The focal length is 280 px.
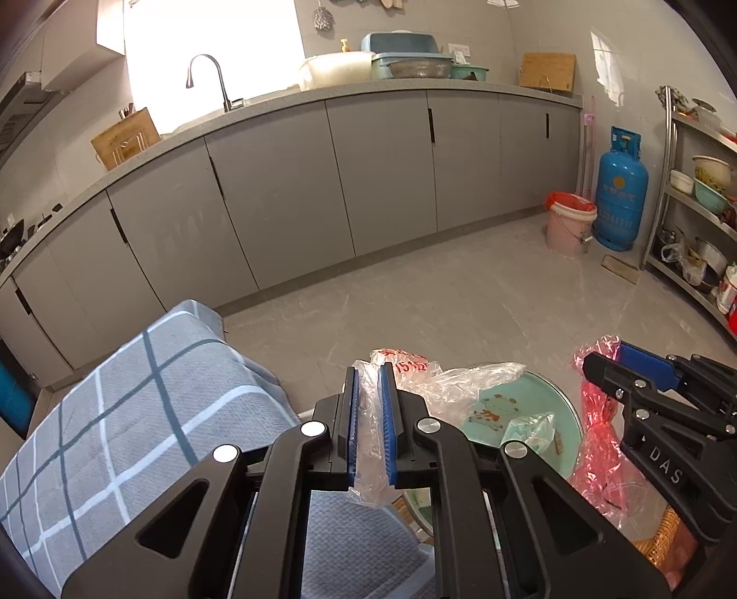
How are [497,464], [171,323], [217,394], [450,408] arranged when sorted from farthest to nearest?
[171,323] > [217,394] > [450,408] > [497,464]

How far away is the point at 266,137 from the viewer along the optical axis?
2.605ft

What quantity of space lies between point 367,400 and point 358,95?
3.397ft

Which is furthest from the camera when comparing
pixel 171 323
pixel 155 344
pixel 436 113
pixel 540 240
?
pixel 540 240

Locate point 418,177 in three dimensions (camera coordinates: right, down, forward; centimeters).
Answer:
(21.7, -51.4, 107.9)

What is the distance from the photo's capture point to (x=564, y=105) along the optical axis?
105.2 cm

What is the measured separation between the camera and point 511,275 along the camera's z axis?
1.076 metres

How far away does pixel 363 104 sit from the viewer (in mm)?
834

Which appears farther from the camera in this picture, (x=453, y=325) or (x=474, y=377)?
(x=453, y=325)

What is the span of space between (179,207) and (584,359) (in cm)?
109.6

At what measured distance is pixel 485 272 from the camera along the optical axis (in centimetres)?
111.7

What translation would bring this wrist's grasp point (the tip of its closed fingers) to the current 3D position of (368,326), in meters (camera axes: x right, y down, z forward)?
(0.010, 0.048, 0.855)

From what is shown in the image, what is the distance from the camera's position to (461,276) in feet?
3.672

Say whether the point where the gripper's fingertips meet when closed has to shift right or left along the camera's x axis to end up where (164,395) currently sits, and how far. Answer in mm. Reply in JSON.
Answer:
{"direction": "left", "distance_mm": 210}

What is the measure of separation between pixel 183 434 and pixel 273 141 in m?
0.914

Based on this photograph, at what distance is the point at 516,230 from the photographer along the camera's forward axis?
1357mm

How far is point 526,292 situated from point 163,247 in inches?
55.20

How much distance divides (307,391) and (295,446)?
2.596 ft

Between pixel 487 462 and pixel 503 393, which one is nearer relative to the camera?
pixel 487 462

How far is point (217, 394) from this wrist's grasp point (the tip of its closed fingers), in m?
0.176

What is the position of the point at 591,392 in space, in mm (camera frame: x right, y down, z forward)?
(136, 54, 124)

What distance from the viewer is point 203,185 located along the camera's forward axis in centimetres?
80.2

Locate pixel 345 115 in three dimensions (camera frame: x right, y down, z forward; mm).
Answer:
(-71, -654, 841)

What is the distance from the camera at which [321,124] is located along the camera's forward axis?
0.832 m

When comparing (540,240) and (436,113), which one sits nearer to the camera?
(436,113)

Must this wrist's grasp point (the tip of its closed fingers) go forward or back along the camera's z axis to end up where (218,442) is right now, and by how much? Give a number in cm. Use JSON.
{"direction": "forward", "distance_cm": 6.0}

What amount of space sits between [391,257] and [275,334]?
0.617m
